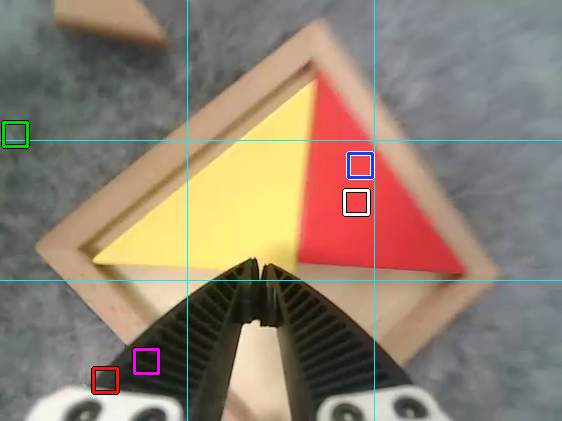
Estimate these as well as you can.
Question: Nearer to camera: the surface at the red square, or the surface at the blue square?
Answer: The surface at the red square

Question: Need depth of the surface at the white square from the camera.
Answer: ~147 mm

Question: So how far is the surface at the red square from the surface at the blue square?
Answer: ~105 mm

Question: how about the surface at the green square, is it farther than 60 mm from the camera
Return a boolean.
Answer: True

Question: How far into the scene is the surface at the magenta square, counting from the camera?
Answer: ~84 mm

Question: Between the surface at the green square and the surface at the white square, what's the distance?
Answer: ~120 mm

